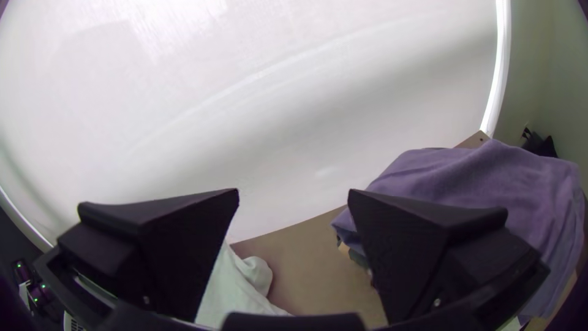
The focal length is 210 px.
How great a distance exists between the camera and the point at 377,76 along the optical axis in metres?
0.288

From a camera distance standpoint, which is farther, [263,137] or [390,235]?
[263,137]

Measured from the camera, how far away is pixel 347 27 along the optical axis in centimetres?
23.8

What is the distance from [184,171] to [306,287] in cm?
25.4

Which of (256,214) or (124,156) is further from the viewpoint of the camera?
(256,214)

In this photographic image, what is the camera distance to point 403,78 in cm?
29.8

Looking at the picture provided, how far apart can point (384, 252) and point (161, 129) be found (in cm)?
29.8

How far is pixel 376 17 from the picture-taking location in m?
0.234

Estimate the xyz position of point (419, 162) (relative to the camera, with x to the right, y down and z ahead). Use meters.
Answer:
(0.129, 0.023, 0.188)

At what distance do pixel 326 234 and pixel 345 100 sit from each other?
198 mm

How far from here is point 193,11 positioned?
0.608 feet

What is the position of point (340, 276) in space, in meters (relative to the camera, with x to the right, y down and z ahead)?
(0.061, 0.178, 0.229)

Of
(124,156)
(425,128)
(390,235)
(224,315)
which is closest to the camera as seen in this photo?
(390,235)

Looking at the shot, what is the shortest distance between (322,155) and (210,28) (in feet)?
0.827

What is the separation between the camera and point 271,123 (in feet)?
0.963

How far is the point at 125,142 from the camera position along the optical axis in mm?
249

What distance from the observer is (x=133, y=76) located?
0.204 metres

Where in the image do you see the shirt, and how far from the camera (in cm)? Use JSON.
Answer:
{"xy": [236, 289], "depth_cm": 25.6}
